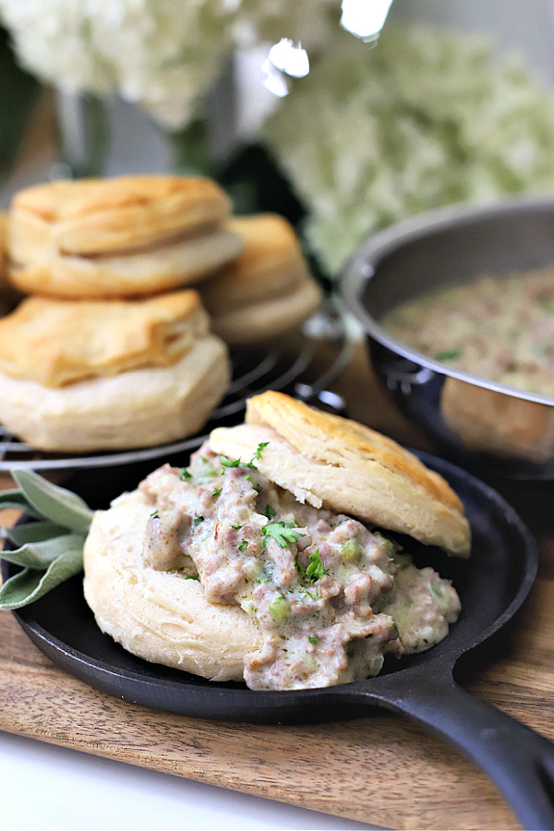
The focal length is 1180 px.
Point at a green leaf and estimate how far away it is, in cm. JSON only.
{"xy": [54, 500], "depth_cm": 34.9}
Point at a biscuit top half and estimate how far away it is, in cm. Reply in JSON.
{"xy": [346, 469], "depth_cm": 31.9}
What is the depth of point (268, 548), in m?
0.308
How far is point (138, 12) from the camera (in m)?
0.442
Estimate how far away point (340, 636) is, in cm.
29.8
